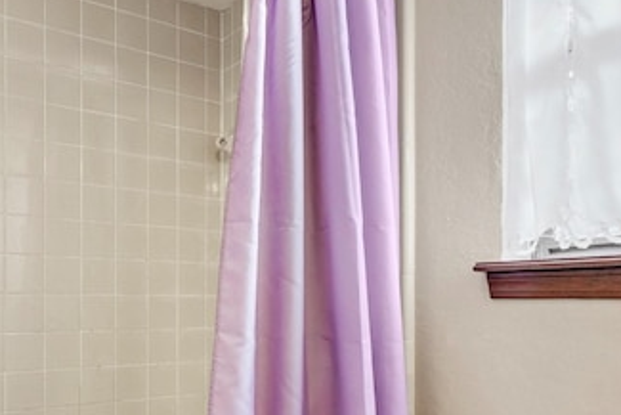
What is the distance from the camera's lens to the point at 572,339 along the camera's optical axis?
1186mm

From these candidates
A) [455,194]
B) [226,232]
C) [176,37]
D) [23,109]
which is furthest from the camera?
[176,37]

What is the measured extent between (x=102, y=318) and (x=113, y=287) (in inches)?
3.9

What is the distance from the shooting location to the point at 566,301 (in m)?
1.20

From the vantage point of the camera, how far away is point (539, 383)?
4.02 feet

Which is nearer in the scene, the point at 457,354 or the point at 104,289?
the point at 457,354

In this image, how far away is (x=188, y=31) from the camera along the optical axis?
213cm

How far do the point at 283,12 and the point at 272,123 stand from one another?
21 cm

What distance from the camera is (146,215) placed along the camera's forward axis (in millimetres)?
1947

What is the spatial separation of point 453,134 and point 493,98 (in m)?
0.11

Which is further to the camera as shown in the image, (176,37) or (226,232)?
(176,37)

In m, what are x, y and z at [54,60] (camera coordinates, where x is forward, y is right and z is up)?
(1.78, -0.74, 0.43)

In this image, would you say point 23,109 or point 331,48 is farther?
point 23,109

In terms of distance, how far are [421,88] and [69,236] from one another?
103 cm

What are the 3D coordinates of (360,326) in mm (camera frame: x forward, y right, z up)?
(1246, 91, -229)

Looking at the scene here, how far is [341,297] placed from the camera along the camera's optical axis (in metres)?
1.27

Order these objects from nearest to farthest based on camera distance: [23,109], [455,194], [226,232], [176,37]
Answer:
[226,232] < [455,194] < [23,109] < [176,37]

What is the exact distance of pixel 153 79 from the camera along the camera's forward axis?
6.60 feet

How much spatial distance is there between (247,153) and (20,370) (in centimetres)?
97

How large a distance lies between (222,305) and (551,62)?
73cm

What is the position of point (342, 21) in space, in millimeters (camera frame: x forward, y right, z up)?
(1316, 56, 360)

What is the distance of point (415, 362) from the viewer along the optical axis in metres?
1.43

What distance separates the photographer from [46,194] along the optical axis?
68.0 inches
